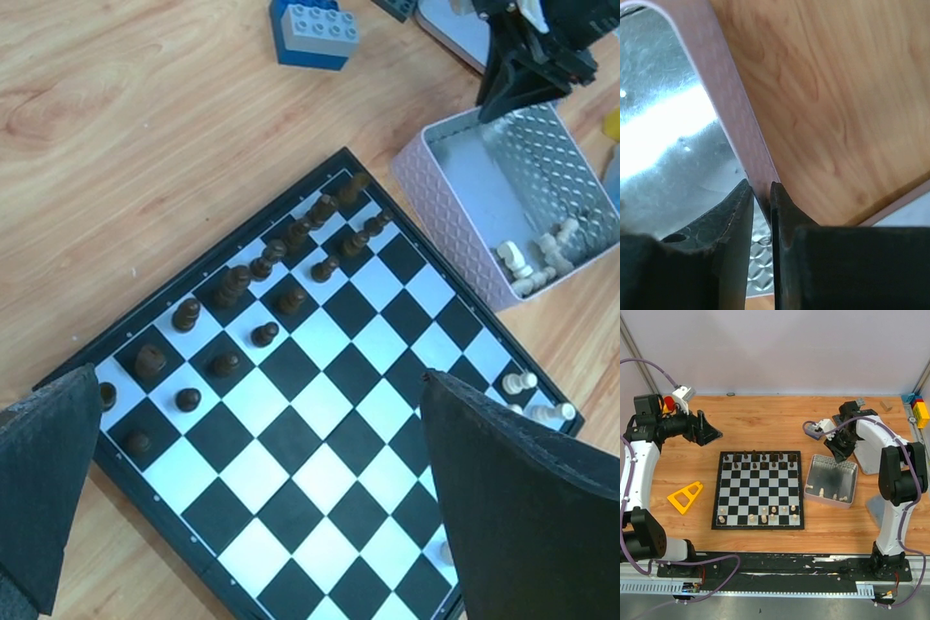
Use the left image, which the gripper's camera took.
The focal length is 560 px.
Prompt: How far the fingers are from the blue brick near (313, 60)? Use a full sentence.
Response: The straight-line distance between the gripper tips and the blue brick near (313, 60) is 0.438 meters.

